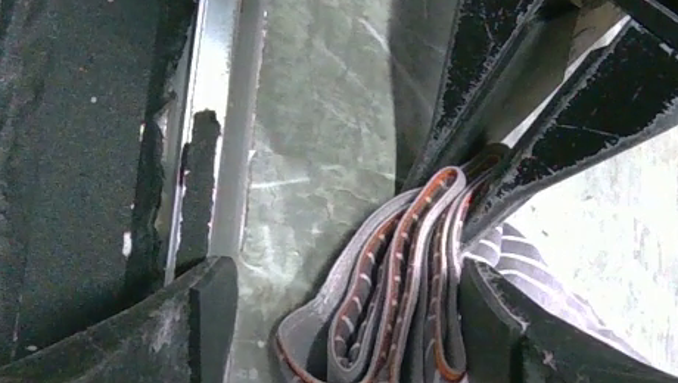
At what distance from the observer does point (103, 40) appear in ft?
0.435

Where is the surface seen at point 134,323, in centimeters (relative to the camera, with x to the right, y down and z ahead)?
(-3.3, 2.1, 10.5)

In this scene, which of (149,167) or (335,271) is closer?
(149,167)

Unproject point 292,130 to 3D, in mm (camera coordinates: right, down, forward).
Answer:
(-12, -15, 163)

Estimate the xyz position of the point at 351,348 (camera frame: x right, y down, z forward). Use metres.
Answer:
(0.003, 0.040, 0.164)

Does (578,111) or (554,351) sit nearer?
(554,351)

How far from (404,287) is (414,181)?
1.30 inches

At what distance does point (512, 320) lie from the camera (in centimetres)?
10.1

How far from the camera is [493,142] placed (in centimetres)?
17.4

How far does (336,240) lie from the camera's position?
17.2cm

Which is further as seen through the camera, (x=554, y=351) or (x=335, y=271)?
(x=335, y=271)

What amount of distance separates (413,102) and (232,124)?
0.061m

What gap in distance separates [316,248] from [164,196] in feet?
0.144

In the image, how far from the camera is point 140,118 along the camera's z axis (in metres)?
0.138

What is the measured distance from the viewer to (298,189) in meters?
0.165

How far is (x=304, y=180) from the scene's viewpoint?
0.166 metres

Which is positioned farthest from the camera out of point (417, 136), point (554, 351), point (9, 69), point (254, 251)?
point (417, 136)

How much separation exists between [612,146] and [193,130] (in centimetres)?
9.3

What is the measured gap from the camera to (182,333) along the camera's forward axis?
0.353 feet

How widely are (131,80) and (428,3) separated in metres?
0.095

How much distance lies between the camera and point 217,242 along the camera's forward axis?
15.0 centimetres

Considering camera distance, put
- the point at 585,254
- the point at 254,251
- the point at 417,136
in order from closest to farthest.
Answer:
the point at 254,251
the point at 417,136
the point at 585,254
